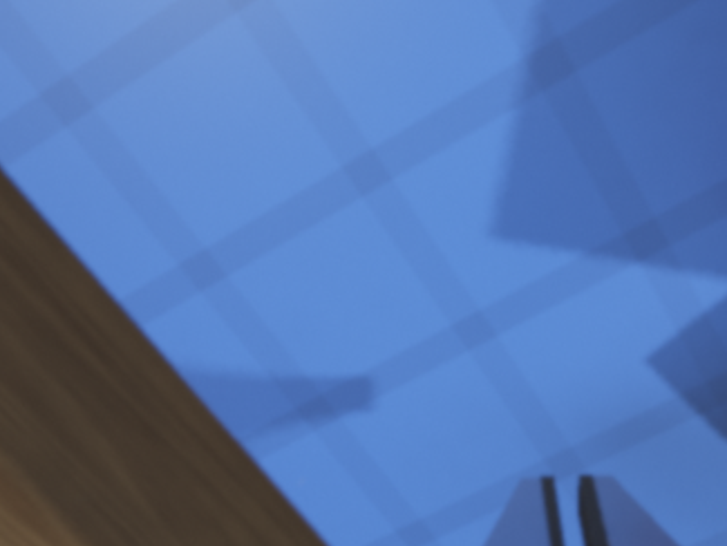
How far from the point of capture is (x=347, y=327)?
0.172 meters

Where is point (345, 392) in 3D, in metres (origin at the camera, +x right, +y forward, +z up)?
(-0.003, 0.179, -0.024)

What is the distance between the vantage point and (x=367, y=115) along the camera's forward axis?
154 millimetres

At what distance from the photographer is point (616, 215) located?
0.156 metres

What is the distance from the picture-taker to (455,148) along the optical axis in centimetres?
15.5

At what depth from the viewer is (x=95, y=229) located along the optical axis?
0.557 feet

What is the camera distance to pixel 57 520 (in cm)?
61.2

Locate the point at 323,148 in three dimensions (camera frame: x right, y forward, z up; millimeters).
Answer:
(-7, 158, 22)

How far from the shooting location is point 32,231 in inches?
29.37

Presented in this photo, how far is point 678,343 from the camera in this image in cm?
16.5

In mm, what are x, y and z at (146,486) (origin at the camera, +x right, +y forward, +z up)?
(-168, 703, -168)

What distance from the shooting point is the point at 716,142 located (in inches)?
5.84
